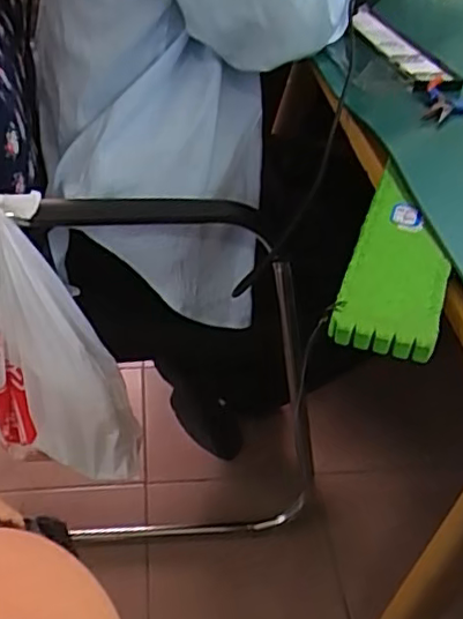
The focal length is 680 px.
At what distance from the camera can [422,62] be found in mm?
766

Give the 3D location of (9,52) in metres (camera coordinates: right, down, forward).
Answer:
(-0.320, -0.371, 1.000)

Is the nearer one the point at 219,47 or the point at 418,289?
the point at 418,289

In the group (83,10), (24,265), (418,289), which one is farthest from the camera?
(83,10)

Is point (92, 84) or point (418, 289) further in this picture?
point (92, 84)

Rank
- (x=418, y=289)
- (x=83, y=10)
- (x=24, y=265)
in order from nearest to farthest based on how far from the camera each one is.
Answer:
(x=418, y=289) → (x=24, y=265) → (x=83, y=10)

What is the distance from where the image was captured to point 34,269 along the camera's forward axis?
2.584ft

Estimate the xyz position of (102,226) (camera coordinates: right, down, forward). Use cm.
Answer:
(-15.2, -9.7, 80.4)

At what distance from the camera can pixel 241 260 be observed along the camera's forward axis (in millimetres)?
870

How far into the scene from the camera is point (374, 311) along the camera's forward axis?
403 mm

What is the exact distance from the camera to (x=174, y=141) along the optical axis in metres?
0.824

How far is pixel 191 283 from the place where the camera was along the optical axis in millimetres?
866

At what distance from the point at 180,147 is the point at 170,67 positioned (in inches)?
3.65

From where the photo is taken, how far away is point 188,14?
0.794 m

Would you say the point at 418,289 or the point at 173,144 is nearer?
the point at 418,289

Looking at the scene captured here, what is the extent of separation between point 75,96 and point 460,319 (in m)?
0.616

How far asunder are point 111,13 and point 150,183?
0.694 feet

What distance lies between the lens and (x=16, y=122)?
83.4cm

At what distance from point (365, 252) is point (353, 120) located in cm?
27.0

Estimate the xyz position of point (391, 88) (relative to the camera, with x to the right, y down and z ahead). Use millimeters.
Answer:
(171, -235, 735)

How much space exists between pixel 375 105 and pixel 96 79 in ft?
1.094

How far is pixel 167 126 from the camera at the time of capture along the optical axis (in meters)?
0.819

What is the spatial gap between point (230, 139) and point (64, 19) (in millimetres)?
272
